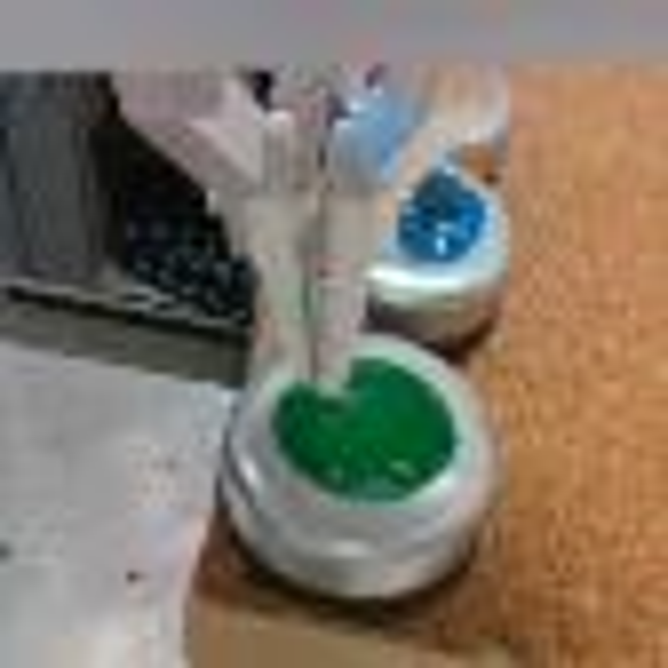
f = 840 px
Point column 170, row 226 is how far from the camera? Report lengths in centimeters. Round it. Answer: Close to 188 centimeters.
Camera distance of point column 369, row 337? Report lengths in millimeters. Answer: Roughly 225 millimeters from the viewpoint.
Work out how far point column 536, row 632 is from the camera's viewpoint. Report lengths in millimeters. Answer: I'd say 214 millimeters.
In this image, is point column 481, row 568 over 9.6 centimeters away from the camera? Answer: yep
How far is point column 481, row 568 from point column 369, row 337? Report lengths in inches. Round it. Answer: 3 inches or so.
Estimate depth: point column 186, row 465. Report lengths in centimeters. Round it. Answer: 73 centimeters.
